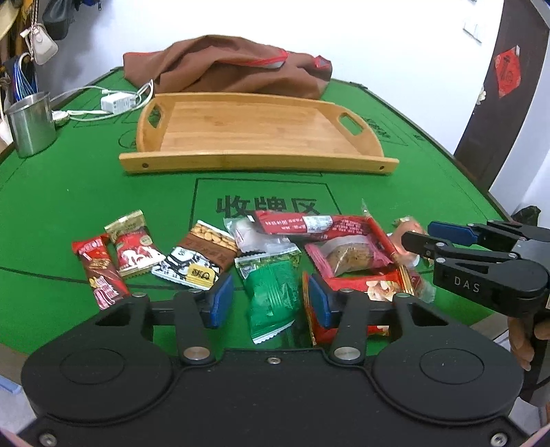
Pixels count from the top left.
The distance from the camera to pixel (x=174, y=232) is 221 millimeters.
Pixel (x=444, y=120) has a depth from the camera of 1088 millimeters.
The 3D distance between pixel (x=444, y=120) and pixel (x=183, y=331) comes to 1496 millimeters.
